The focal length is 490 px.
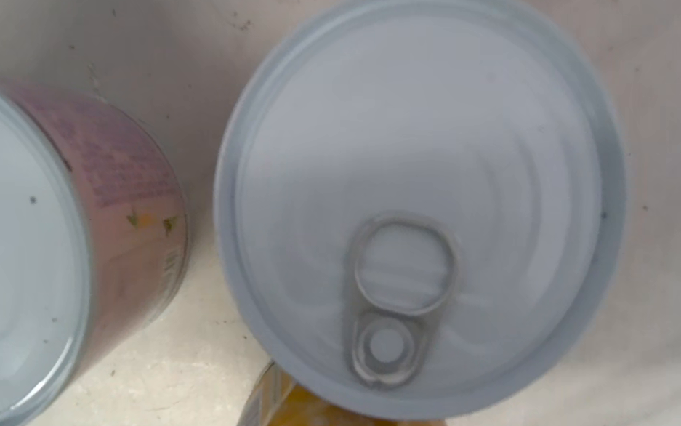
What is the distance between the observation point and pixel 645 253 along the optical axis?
15.4 cm

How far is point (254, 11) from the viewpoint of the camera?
0.490 ft

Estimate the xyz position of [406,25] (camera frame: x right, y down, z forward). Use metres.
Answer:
(0.012, -0.030, 0.091)

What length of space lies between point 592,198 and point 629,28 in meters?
0.08

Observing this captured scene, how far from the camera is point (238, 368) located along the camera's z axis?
15.8cm

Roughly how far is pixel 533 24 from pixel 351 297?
5.6cm

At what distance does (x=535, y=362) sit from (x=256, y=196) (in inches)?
2.47

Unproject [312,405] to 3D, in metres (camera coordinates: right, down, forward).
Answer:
(-0.006, 0.041, 0.106)

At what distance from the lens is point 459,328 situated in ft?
0.31

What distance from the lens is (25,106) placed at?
0.309 ft

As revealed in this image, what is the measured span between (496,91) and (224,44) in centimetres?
8.9

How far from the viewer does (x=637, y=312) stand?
0.15 m

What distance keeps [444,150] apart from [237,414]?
0.11 meters

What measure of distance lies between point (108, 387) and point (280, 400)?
0.08 m

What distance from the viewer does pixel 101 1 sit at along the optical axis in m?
0.15

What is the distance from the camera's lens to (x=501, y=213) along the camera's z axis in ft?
0.31

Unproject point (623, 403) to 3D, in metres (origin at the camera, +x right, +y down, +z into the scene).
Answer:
(0.094, 0.059, 0.158)

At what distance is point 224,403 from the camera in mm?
159
